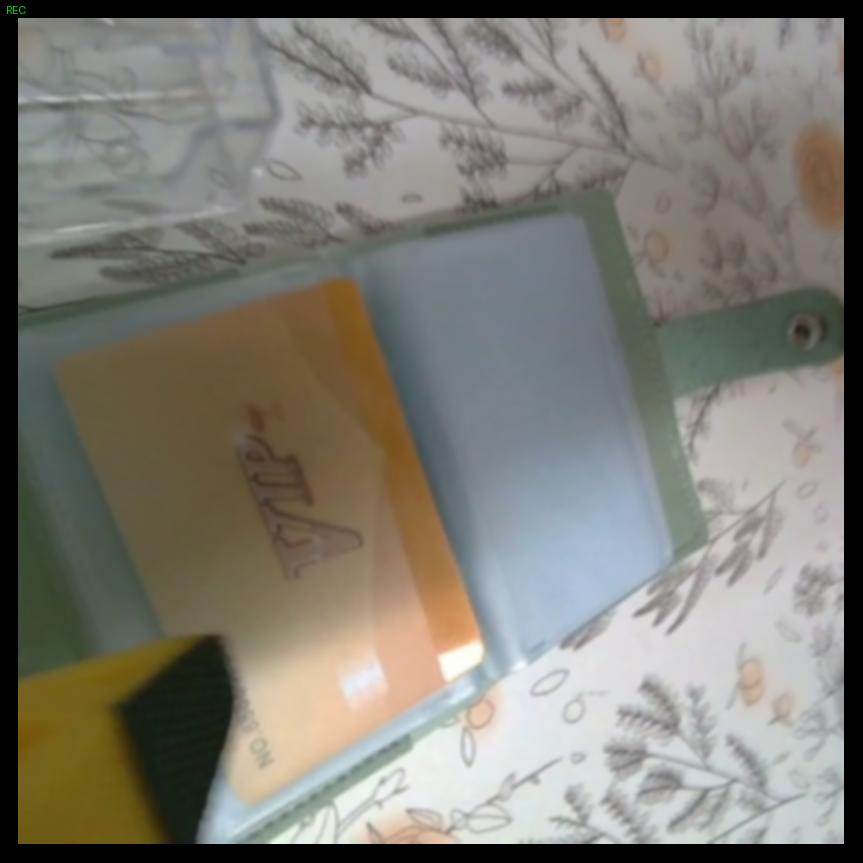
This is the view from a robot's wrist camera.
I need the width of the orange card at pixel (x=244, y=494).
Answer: 54 millimeters
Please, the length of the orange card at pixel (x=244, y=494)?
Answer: 87 millimeters
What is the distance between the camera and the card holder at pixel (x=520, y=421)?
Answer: 168 millimeters
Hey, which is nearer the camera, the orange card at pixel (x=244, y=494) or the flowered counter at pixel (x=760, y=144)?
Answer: the orange card
